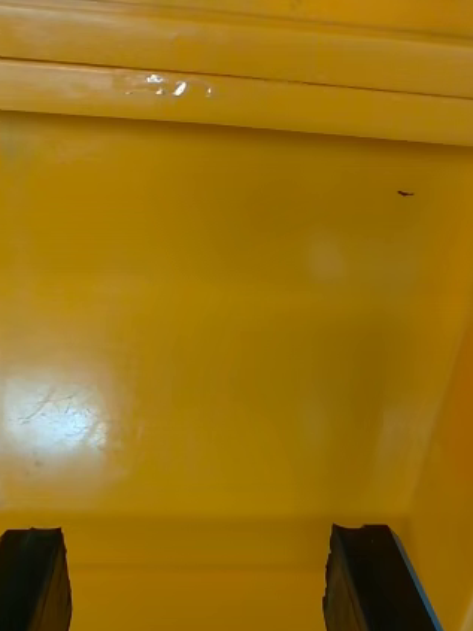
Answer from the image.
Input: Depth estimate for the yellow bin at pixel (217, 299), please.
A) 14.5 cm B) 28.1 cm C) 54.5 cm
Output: B) 28.1 cm
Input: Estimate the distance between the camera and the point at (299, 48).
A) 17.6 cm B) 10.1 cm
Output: A) 17.6 cm
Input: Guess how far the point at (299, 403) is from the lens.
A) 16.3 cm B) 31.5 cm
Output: B) 31.5 cm
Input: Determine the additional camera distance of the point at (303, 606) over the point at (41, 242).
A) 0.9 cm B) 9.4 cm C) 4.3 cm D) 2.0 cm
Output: B) 9.4 cm
